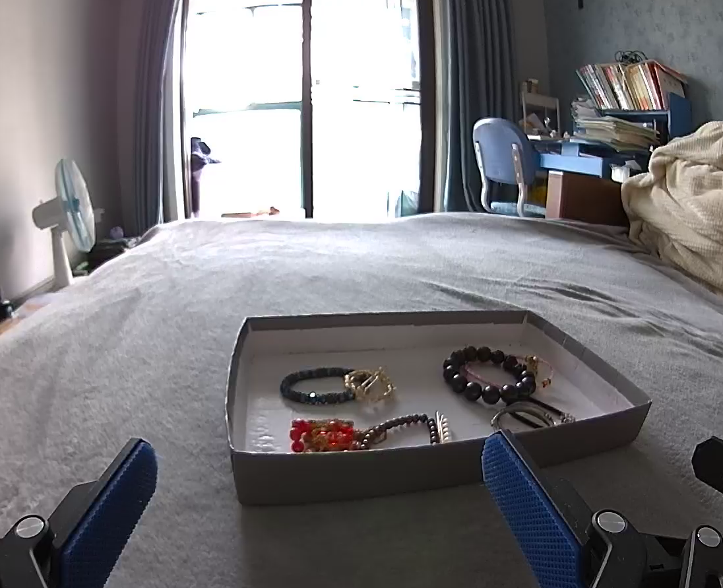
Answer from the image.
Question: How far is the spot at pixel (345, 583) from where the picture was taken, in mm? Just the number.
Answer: 145

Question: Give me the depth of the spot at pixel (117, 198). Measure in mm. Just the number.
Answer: 2229

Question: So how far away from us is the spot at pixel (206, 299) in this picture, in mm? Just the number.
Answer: 491

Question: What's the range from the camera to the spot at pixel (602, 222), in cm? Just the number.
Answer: 121.5

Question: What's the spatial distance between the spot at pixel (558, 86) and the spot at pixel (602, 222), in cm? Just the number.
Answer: 158.6

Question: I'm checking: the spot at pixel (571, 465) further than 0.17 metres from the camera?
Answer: yep

